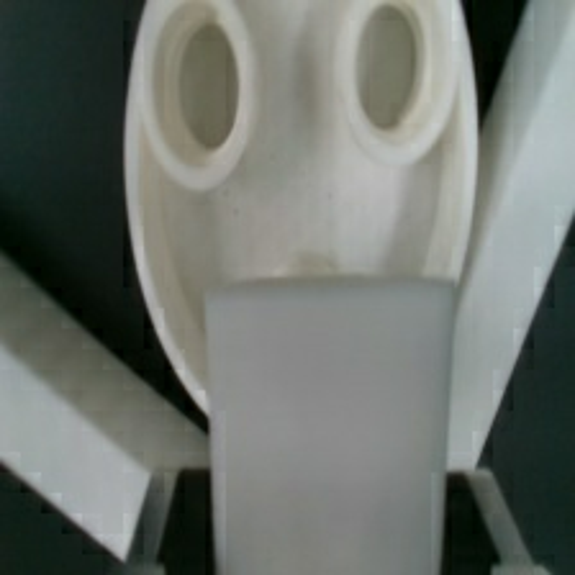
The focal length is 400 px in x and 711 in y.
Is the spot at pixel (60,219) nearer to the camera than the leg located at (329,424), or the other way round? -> The nearer one is the leg located at (329,424).
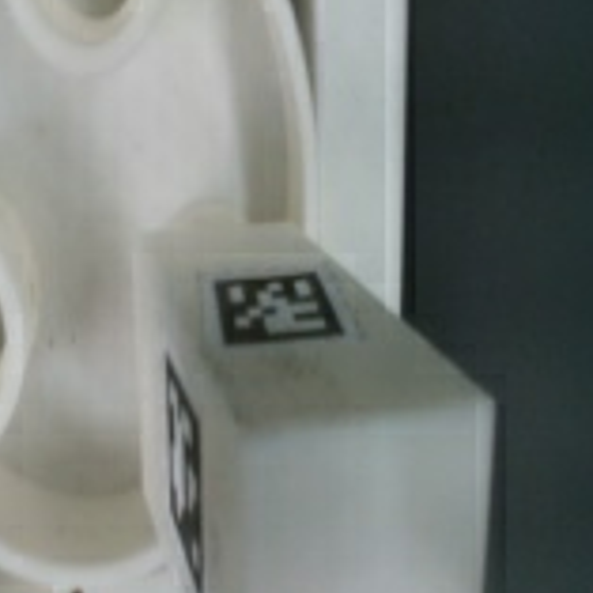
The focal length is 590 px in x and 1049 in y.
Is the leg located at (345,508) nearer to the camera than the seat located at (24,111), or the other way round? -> The nearer one is the leg.
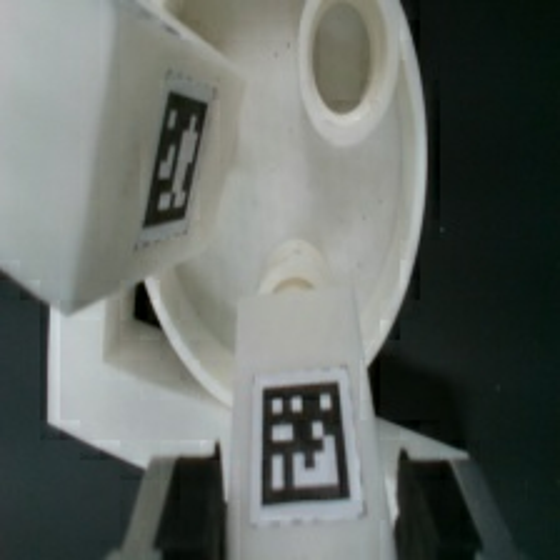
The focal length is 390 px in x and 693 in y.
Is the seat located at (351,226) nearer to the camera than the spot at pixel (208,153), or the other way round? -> The nearer one is the spot at pixel (208,153).
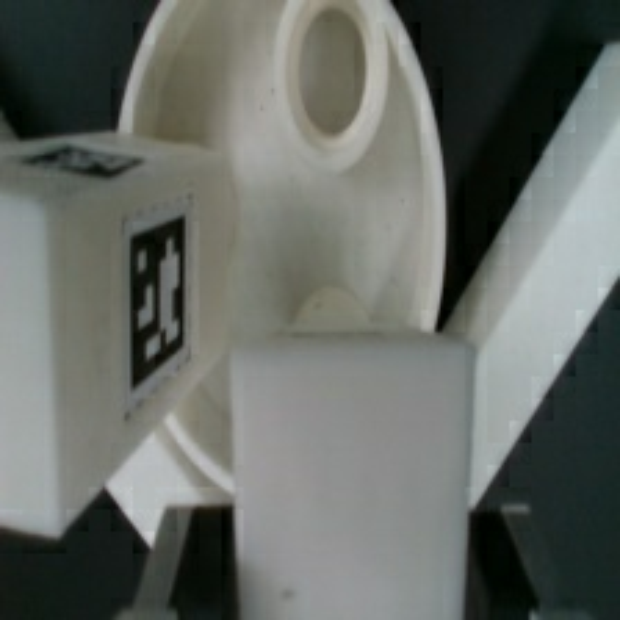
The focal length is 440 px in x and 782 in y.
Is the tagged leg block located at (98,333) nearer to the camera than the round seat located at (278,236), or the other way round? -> The nearer one is the tagged leg block.
